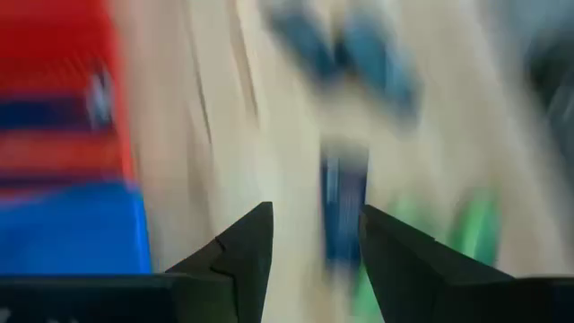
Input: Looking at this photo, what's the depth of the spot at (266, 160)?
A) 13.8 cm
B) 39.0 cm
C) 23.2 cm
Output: C
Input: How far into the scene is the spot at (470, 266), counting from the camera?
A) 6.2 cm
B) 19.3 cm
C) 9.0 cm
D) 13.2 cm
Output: A
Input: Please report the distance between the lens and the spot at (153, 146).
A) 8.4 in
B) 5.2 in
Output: A
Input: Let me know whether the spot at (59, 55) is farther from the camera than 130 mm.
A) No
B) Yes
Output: B
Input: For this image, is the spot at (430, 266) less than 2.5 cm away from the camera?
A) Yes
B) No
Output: B
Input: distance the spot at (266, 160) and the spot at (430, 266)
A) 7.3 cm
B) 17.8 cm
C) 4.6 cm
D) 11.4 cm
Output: B
